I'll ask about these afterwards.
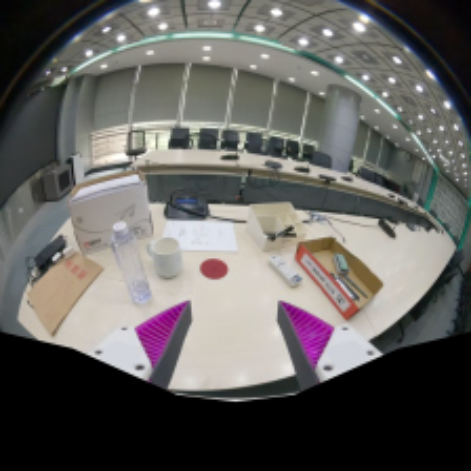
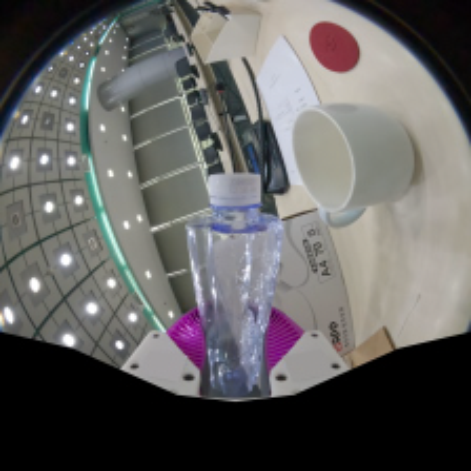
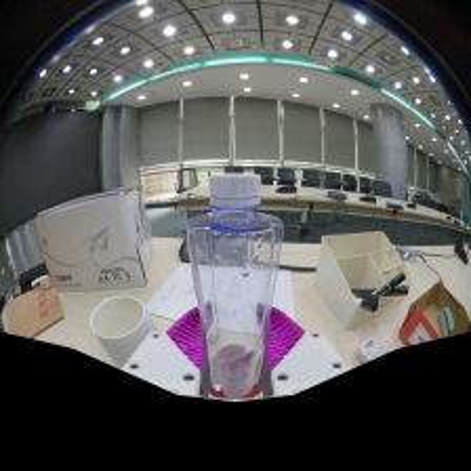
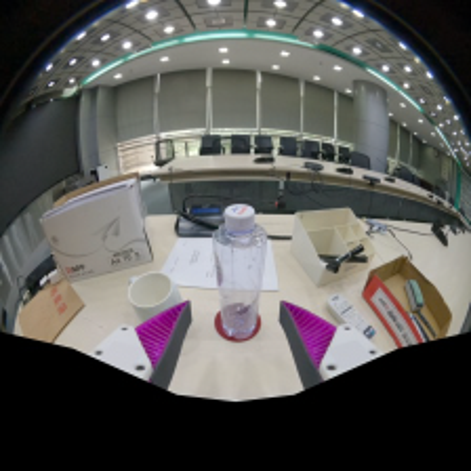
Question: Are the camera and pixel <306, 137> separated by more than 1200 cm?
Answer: No

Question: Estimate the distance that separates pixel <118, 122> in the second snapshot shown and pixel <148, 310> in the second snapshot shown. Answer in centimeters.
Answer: ~525.3 cm

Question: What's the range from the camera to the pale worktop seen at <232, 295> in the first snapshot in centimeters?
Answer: ~51.4 cm

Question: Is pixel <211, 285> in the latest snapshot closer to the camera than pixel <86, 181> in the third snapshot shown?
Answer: Yes

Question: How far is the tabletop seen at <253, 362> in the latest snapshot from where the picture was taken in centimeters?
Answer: ~25.5 cm

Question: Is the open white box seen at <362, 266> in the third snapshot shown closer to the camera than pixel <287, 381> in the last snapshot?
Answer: No

